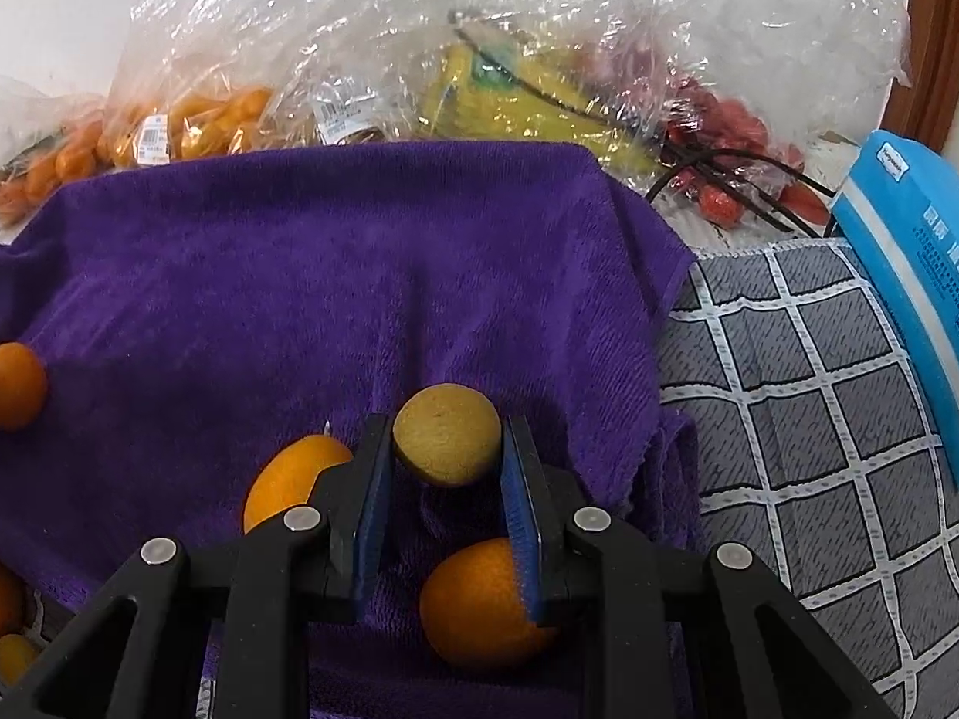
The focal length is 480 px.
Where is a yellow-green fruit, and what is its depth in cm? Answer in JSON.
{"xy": [448, 432], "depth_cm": 10.9}
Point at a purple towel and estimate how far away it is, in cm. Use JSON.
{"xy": [204, 313], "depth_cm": 18.8}
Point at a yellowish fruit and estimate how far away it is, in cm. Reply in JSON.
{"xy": [285, 484], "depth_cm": 10.7}
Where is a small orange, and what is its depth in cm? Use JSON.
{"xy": [474, 620], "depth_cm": 8.4}
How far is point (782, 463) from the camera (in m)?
0.123
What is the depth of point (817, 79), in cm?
23.2
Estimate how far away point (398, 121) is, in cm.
23.8
